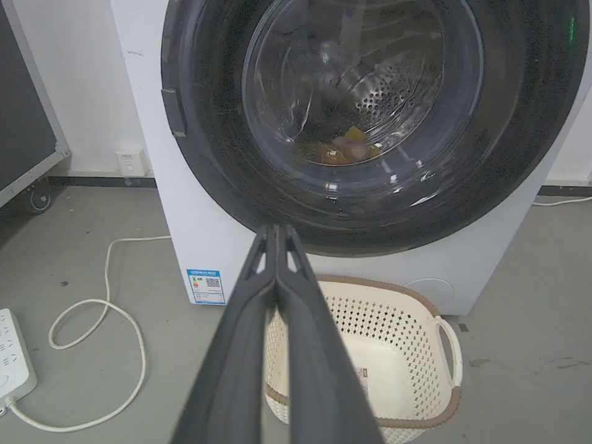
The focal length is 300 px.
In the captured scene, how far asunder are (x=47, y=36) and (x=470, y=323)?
55.81 inches

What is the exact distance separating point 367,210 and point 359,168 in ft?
0.246

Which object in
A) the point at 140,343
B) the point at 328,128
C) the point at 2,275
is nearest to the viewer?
the point at 328,128

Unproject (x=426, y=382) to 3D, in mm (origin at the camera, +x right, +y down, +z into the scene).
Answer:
(219, 269, 488)

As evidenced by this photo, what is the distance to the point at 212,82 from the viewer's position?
39.1 cm

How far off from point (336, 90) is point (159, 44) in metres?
0.242

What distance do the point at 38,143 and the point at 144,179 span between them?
34.3cm

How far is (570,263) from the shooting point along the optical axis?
2.689 feet

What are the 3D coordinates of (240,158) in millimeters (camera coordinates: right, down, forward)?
(-80, -92, 437)

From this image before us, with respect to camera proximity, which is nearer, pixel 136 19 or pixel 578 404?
pixel 136 19

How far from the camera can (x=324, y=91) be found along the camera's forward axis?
439 mm

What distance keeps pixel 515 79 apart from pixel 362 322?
1.534ft

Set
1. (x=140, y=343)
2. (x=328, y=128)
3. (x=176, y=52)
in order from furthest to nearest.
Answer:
(x=140, y=343) → (x=328, y=128) → (x=176, y=52)

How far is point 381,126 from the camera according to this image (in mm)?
459

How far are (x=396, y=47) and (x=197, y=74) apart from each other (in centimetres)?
26.2

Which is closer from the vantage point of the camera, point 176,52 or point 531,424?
point 176,52

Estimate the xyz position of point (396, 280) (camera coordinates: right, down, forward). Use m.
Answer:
(0.200, 0.116, 0.592)

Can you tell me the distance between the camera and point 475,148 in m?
0.406

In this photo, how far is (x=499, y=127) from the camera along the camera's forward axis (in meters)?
0.385

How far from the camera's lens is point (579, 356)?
0.610 m

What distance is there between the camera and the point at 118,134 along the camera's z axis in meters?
1.027

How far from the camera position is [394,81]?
0.426 meters

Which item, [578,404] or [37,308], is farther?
[37,308]
